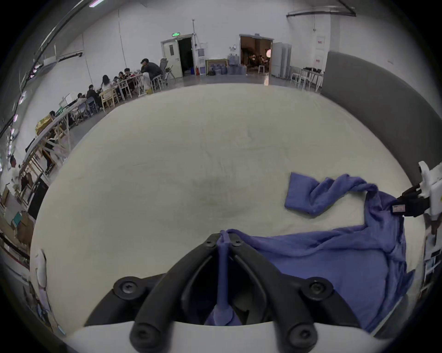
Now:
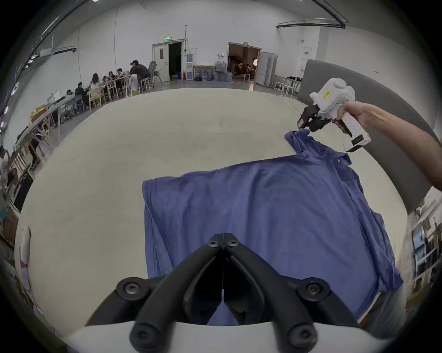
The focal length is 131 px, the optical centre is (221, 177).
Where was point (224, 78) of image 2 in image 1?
[238, 71]
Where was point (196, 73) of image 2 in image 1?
[210, 67]
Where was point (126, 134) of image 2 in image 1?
[160, 142]
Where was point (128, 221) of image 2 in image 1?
[192, 243]
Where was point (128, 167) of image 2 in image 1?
[176, 181]
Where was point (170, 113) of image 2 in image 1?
[202, 116]
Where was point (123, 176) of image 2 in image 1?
[172, 193]
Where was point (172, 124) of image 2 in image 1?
[209, 130]
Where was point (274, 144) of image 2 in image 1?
[312, 152]
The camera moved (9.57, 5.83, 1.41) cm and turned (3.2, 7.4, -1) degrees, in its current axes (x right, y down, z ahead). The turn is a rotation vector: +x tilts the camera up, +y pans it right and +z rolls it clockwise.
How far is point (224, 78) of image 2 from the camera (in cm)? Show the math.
Match in image 1: (238, 71)
Lens distortion: too large to triangulate
Depth ≈ 488.9 cm
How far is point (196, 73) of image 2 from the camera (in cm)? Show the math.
Match in image 1: (210, 67)
Lens distortion: too large to triangulate
Depth ≈ 481.0 cm
